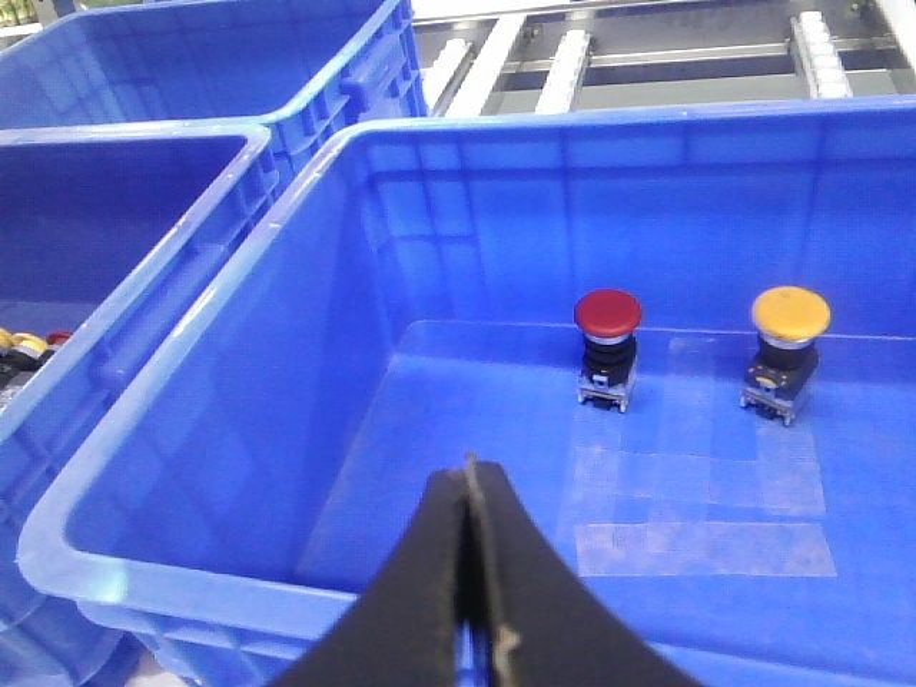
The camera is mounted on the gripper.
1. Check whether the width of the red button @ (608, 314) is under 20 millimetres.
No.
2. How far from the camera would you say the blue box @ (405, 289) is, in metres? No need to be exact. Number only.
0.52
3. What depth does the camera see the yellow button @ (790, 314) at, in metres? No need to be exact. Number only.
0.38
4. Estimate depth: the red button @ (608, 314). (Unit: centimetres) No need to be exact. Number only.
41
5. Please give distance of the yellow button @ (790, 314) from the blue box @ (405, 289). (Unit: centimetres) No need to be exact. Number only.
26
